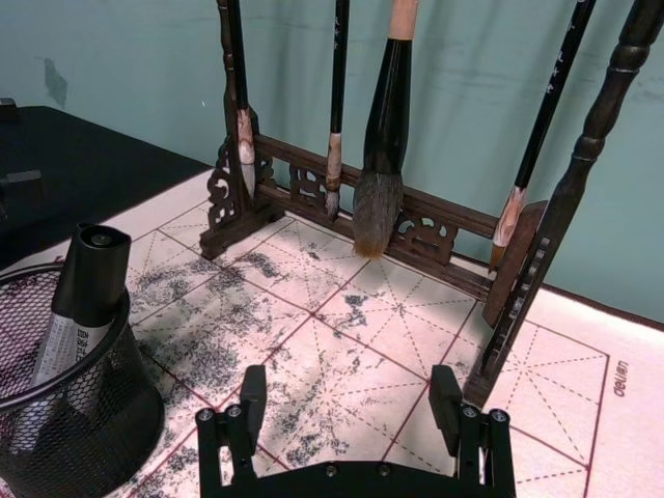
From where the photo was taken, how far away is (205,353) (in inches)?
11.34

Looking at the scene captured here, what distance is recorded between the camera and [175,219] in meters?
0.419

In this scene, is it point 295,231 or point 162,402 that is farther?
point 295,231

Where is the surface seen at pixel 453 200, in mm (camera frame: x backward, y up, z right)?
(-376, 45, 114)

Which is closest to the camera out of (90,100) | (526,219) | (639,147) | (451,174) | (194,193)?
(526,219)

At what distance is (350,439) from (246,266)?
0.590 feet

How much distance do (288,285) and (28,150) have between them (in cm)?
44.8

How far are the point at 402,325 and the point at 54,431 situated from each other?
224mm

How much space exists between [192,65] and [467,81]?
1.037 feet

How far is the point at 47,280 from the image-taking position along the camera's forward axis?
8.71 inches

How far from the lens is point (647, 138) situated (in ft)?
0.894

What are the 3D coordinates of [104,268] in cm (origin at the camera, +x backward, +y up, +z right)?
(-17.1, -0.8, -9.5)

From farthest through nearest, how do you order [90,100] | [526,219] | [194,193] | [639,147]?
[90,100] → [194,193] → [639,147] → [526,219]

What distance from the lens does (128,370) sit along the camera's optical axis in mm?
203

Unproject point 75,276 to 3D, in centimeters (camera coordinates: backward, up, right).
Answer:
(-17.3, -1.2, -10.9)

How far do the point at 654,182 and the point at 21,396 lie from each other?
380 mm

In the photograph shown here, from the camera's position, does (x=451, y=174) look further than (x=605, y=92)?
Yes

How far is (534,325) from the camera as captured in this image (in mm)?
318

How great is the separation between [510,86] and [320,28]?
0.570ft

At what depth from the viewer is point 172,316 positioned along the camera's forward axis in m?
0.314

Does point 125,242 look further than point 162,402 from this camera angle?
No

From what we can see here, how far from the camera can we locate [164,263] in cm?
36.5

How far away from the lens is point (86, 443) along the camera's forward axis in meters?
0.191
